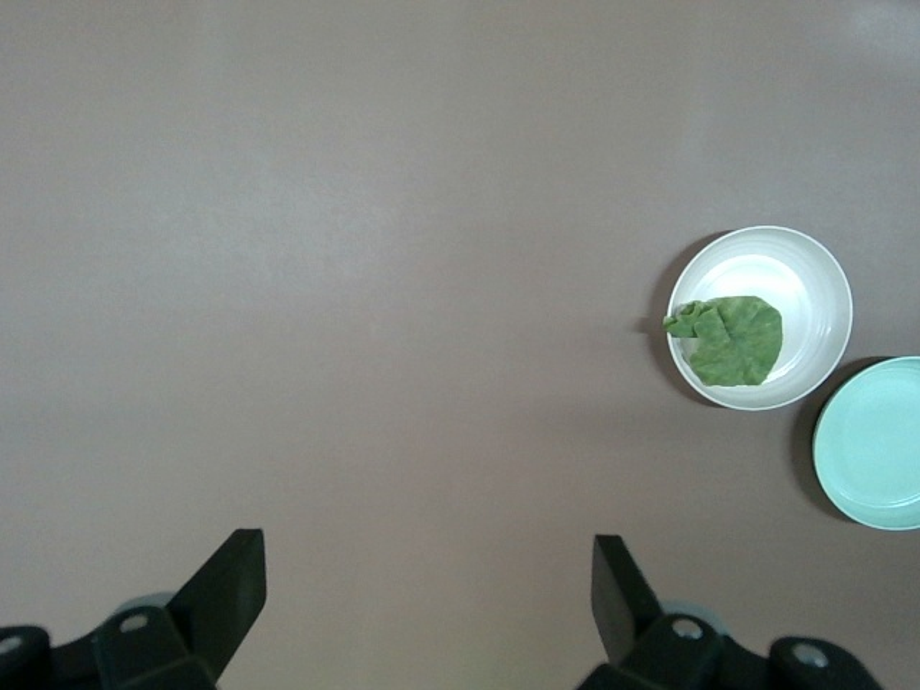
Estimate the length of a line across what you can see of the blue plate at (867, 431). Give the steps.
Physical span ≈ 17.8 cm
Edge pixels: (866, 370), (866, 523)
Span in the image = 523 - 370 = 153 px
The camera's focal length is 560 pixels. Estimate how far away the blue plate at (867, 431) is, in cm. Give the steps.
Distance from the camera = focal length * physical span / span in the image = 560 * 17.8 / 153 = 65.2 cm
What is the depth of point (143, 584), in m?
0.665
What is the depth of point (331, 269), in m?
0.615
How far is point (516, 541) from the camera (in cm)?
65.3
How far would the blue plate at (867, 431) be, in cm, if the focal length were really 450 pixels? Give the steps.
Distance from the camera = focal length * physical span / span in the image = 450 * 17.8 / 153 = 52.4 cm
